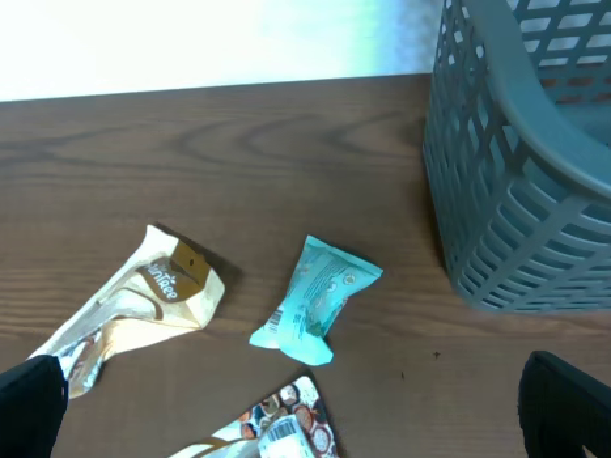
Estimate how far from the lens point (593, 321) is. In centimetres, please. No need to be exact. 42 cm
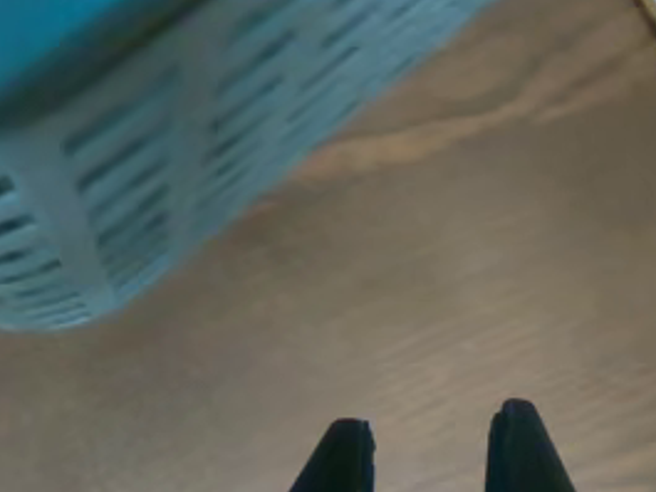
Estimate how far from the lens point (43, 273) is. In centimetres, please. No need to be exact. 21 cm
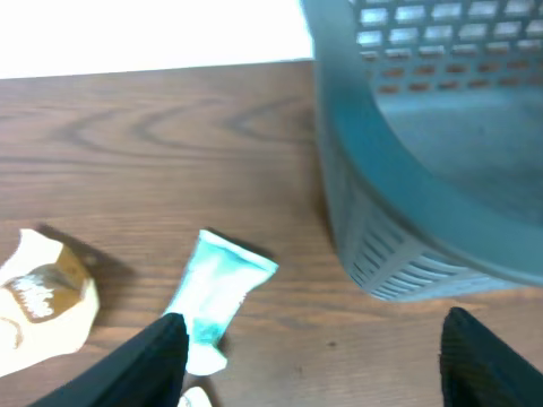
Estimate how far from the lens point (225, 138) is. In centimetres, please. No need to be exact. 45 cm
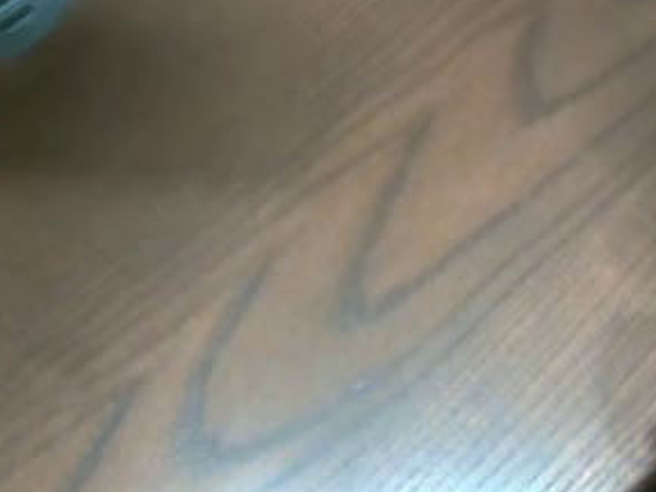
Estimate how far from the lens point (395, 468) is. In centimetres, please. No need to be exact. 35 cm
